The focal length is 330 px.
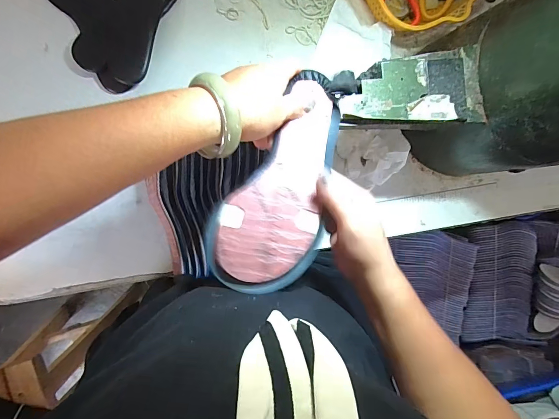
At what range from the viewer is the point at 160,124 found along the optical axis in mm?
239

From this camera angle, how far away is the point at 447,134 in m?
0.560

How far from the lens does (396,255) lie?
1129 millimetres

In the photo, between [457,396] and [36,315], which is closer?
[457,396]

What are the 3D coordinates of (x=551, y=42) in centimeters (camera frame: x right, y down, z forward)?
(24.6, -15.1, 30.3)

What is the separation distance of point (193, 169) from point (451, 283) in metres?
0.982

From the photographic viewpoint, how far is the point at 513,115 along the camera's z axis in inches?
14.32

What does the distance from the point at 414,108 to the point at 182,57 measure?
0.354 meters

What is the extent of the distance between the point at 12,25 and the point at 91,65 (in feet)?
0.407

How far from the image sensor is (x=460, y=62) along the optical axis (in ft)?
1.265

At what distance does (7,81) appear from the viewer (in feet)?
1.608

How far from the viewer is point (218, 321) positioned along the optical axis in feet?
0.787

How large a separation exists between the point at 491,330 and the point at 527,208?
718mm

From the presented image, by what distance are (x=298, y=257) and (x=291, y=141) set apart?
12.0 cm

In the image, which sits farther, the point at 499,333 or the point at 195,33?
the point at 499,333

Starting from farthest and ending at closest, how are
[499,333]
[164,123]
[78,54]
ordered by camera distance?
[499,333]
[78,54]
[164,123]

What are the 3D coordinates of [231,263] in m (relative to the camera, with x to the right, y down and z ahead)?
(-0.045, 0.051, 0.320)

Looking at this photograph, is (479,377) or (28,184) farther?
(479,377)

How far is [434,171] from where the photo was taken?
586 mm

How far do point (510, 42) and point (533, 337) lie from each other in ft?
3.898

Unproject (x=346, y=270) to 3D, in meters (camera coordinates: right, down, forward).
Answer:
(0.071, 0.064, 0.356)

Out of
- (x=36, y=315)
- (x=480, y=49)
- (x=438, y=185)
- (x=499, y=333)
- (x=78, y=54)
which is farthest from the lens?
(x=36, y=315)

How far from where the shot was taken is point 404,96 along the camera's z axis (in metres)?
0.382
